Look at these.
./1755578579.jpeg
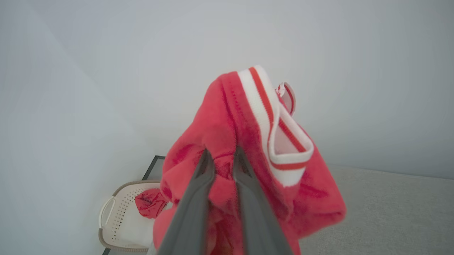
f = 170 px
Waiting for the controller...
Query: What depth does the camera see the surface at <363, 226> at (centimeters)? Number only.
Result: 29.5
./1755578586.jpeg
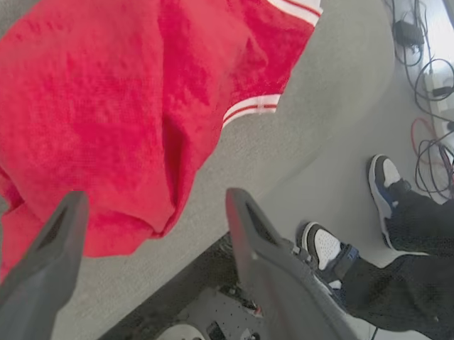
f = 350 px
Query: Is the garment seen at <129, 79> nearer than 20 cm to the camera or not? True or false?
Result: true
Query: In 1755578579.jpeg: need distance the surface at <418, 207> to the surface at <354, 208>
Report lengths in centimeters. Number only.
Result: 11.9
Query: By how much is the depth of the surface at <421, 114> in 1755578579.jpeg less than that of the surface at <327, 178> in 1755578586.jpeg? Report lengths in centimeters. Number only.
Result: 75.1
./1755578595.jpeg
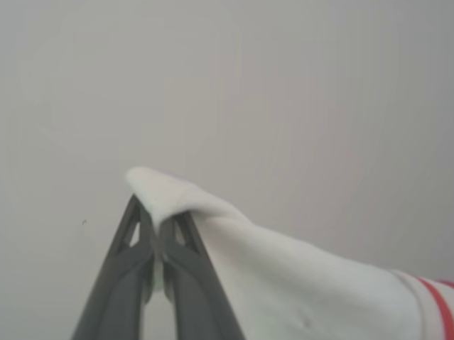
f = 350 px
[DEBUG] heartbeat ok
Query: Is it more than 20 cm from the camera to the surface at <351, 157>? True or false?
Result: true
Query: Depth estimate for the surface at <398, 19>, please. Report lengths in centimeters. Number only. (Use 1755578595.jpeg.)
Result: 42.2
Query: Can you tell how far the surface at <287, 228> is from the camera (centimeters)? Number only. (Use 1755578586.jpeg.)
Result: 98.7
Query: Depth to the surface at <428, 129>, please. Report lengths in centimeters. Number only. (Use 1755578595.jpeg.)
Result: 45.8
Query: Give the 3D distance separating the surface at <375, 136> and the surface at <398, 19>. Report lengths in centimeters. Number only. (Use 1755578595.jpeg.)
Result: 13.6
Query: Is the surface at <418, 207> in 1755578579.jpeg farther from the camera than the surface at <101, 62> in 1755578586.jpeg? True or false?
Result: true
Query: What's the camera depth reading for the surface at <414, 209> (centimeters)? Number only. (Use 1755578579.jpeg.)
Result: 29.9
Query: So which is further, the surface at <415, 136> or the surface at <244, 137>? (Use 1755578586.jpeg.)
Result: surface at <415, 136>
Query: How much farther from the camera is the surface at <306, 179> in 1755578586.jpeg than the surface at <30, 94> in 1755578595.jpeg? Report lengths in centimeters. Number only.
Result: 72.3
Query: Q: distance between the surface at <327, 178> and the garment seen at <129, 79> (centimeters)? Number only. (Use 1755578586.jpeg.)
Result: 102.3
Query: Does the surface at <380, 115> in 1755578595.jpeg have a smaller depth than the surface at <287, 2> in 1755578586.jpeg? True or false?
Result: false
